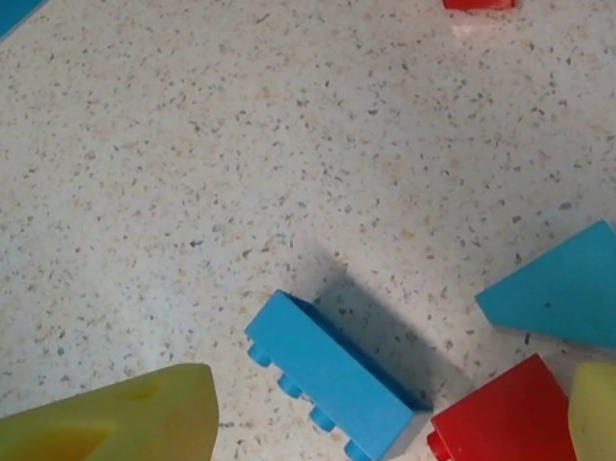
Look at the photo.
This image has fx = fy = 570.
To move the view from the blue lego at (x=357, y=399) over to the red lego at (x=505, y=439), should the camera pan left or right?
Answer:
Right.
Suppose the blue lego at (x=357, y=399) is moved to where the red lego at (x=505, y=439) now sits. Which way does it go in the image, left or right?
Answer:
Right.
